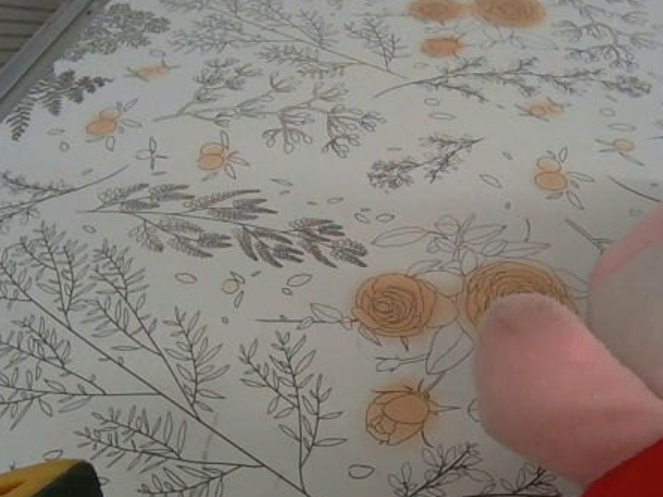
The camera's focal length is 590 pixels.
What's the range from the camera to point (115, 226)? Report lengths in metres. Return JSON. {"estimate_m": 0.229}
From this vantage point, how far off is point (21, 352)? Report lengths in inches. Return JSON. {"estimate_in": 7.6}
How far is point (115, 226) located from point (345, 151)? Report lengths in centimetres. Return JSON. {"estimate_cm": 9.7}
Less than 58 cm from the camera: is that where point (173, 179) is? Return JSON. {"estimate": true}
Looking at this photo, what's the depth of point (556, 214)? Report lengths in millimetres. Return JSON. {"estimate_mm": 222}
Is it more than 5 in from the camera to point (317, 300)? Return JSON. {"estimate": true}
